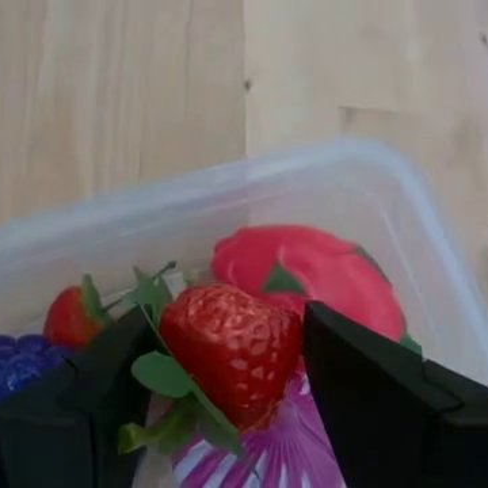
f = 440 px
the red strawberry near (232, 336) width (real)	3 centimetres
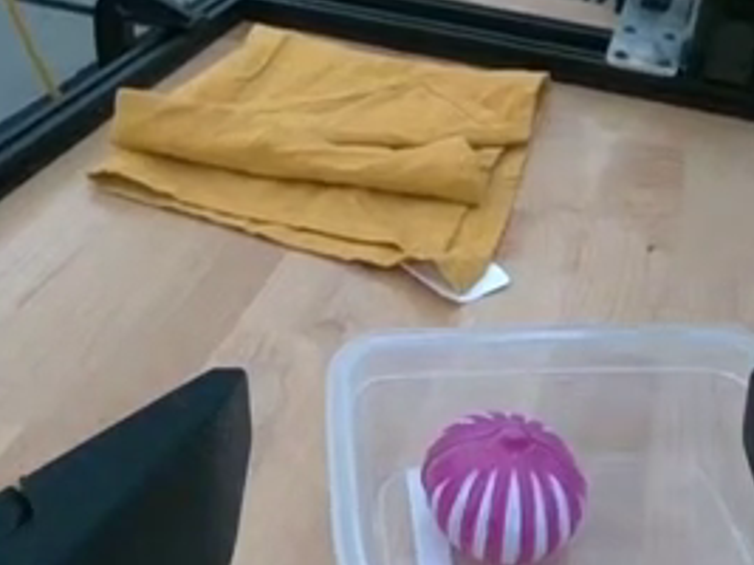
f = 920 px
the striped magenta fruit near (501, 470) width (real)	5 centimetres
